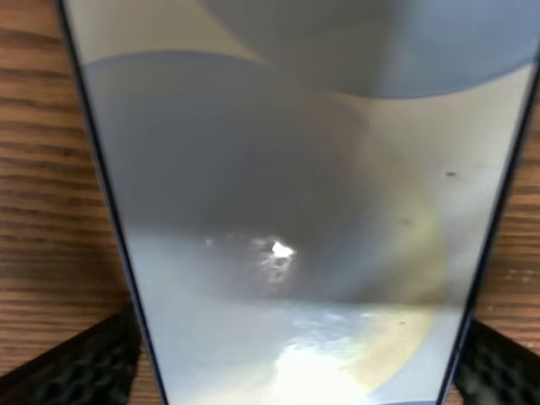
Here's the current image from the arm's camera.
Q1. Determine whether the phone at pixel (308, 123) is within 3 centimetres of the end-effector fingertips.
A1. No

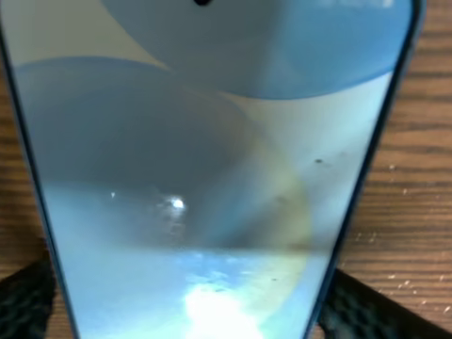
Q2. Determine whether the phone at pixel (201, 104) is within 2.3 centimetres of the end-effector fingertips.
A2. No

